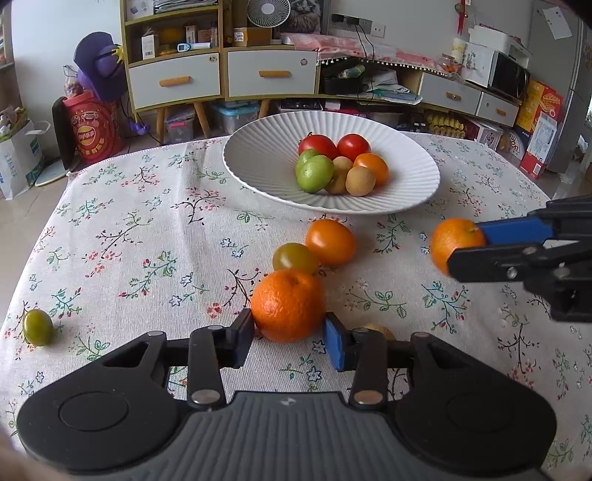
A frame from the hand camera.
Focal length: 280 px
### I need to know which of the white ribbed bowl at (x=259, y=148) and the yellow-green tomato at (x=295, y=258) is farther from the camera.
the white ribbed bowl

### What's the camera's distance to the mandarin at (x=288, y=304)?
140 millimeters

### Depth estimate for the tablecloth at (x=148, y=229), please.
223 millimeters

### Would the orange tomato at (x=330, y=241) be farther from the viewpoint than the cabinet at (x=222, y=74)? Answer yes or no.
no

